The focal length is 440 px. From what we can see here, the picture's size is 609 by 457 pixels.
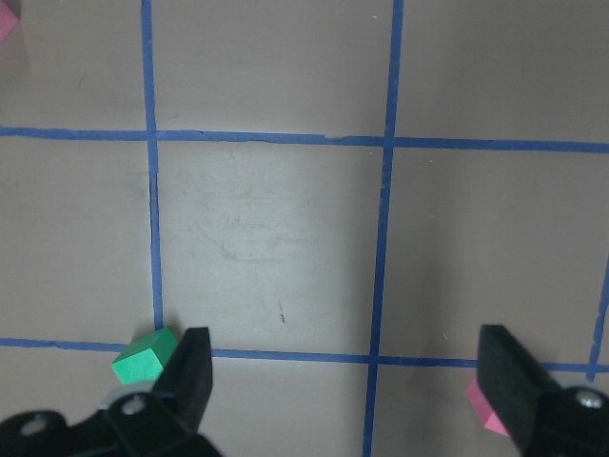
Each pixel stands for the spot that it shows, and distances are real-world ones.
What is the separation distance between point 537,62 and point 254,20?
0.280 metres

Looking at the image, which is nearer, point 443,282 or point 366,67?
point 366,67

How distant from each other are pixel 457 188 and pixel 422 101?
9.4 centimetres

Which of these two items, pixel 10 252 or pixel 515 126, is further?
pixel 10 252

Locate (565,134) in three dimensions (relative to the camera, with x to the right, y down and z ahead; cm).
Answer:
(25.7, -9.3, 43.9)

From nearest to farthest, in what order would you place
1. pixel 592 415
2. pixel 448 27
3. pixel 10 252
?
pixel 592 415 → pixel 448 27 → pixel 10 252

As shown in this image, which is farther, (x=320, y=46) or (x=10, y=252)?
(x=10, y=252)

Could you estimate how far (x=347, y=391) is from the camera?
1.596 feet

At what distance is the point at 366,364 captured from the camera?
0.481 m

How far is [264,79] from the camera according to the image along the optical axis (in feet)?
1.437

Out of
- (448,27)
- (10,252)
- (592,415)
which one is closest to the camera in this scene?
(592,415)

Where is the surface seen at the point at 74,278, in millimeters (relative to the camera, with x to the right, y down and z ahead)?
(-254, 55, 477)

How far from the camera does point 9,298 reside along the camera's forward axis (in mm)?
483

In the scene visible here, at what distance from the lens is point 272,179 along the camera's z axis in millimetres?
453

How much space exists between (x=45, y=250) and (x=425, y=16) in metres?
0.461

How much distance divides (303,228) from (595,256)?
30.5cm

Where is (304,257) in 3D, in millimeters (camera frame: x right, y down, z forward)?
(-4, 32, 465)

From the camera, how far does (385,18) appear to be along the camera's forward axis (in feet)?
1.400

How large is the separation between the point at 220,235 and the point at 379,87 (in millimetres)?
222

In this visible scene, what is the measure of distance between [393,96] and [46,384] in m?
0.494

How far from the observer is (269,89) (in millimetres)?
439

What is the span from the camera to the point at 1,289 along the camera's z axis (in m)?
0.481

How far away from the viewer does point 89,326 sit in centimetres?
48.5
